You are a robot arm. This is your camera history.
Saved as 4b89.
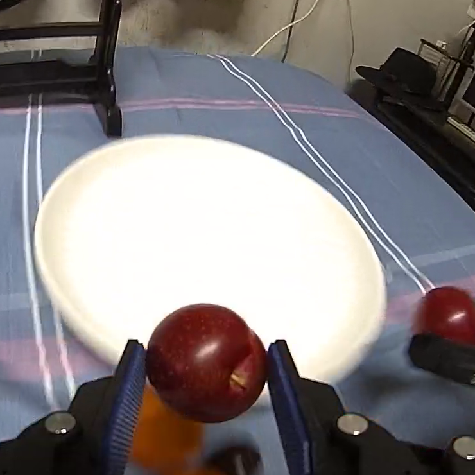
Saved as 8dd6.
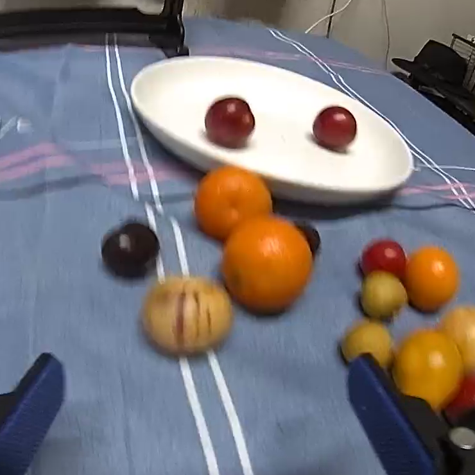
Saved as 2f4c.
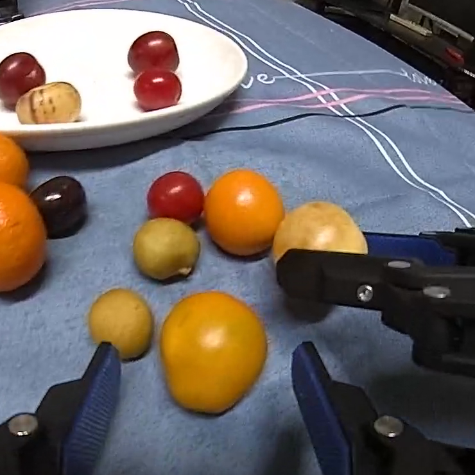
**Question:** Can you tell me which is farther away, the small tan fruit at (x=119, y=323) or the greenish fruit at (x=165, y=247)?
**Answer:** the greenish fruit

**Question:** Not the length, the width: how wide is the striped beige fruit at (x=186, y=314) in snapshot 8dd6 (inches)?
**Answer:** about 1.5 inches

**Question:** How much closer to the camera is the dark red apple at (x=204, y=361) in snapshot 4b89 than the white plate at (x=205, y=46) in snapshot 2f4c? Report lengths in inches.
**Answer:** 8.3 inches

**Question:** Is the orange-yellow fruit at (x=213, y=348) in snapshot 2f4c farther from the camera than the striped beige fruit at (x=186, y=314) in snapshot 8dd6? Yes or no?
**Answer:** no

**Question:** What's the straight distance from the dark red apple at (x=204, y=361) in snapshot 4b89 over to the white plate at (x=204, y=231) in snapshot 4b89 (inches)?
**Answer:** about 8.1 inches

